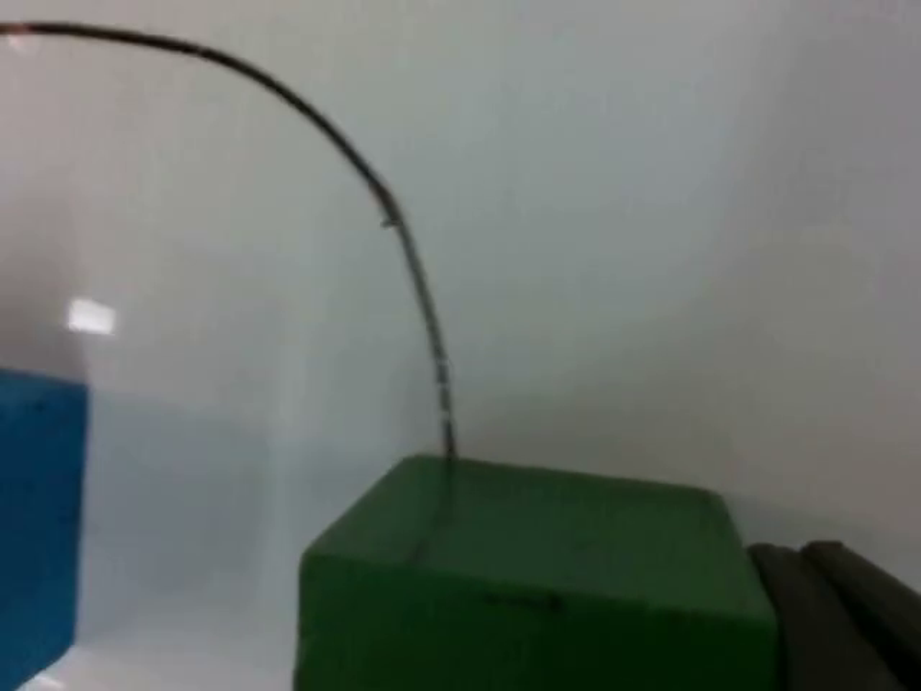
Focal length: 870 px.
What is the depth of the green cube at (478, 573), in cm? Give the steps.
Physical size ≈ 5.5 cm
Endpoints: (301, 573), (754, 573)
Apparent size = 754 - 301 = 453 px
Depth = focal length × physical size / apparent size = 870 × 5.5 / 453 = 10.6 cm
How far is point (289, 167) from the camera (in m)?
0.153
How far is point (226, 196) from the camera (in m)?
0.155
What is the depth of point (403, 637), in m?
0.101
